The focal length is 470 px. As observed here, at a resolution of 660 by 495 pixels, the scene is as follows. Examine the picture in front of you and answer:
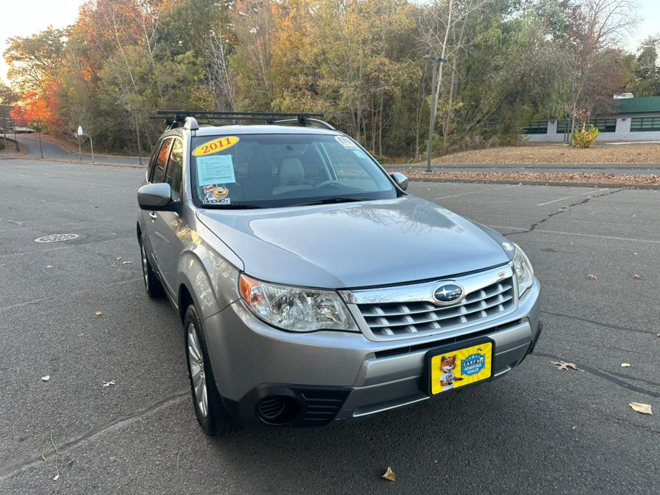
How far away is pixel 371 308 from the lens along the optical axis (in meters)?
2.08

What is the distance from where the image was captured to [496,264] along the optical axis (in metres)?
2.40

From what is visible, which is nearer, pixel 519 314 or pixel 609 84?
pixel 519 314

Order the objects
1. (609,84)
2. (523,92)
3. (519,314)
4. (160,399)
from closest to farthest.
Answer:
(519,314)
(160,399)
(523,92)
(609,84)

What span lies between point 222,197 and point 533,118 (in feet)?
138

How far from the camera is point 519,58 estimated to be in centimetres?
3438

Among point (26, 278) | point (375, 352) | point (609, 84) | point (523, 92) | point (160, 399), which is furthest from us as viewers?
point (609, 84)

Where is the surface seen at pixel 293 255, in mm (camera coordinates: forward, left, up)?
(2256, 175, -37)

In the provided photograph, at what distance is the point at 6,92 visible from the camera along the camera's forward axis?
76188 mm

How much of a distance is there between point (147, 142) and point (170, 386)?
5964 cm

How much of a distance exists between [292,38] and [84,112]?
102 ft

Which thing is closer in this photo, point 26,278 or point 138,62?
point 26,278

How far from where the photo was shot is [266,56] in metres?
41.3

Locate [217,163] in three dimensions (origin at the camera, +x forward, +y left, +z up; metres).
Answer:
(3.32, 0.80, 0.59)

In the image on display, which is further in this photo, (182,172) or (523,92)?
(523,92)

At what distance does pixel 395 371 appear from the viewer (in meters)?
2.04

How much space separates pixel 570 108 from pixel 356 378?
52.5m

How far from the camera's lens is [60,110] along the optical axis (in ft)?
205

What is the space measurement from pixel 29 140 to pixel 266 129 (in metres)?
91.6

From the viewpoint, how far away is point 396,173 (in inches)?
165

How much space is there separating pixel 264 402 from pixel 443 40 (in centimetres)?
3720

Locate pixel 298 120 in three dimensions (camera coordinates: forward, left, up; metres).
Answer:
(4.61, 0.31, 1.25)

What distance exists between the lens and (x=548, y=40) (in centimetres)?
3556
